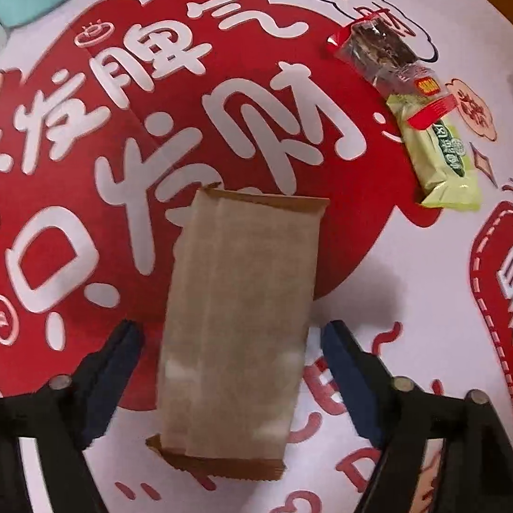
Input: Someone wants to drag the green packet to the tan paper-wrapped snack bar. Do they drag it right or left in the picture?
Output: left
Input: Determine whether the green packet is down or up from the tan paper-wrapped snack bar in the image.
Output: up
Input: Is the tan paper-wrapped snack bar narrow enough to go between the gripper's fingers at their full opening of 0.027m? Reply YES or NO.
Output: NO
